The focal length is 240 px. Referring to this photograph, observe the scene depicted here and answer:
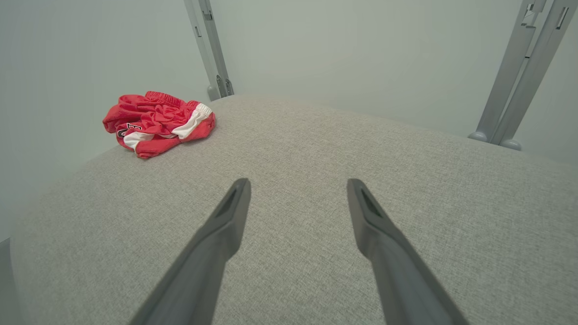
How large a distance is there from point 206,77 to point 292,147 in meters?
0.812

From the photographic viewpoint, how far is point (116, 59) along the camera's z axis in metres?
0.745

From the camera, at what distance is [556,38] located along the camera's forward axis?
403mm

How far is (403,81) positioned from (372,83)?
8.7 centimetres

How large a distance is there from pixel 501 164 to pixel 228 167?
0.331 meters

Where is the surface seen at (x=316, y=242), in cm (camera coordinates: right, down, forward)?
(2.4, 7.1, 21.4)

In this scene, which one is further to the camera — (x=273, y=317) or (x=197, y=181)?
(x=197, y=181)

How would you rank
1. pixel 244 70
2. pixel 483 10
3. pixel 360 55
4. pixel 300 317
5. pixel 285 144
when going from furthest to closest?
1. pixel 244 70
2. pixel 360 55
3. pixel 483 10
4. pixel 285 144
5. pixel 300 317

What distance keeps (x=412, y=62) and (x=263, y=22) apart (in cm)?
51.3

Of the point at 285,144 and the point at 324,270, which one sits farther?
the point at 285,144

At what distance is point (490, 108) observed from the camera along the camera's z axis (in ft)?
1.729

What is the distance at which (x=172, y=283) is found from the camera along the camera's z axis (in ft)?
0.198

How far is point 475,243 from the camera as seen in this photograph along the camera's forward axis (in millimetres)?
195

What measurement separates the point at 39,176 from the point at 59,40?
1.287 ft

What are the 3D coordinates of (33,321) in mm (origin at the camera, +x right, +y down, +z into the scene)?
(-243, 152, 212)

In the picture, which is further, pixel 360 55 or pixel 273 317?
pixel 360 55

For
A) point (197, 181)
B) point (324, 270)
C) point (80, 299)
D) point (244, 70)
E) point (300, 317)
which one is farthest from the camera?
point (244, 70)

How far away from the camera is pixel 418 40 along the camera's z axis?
555 millimetres

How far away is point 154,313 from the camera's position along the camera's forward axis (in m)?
0.053

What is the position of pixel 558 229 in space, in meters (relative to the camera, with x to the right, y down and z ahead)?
(0.232, 0.058, 0.196)

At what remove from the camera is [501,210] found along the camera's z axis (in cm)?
21.8

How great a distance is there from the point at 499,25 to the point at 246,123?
20.45 inches

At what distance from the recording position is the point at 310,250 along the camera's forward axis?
209 millimetres
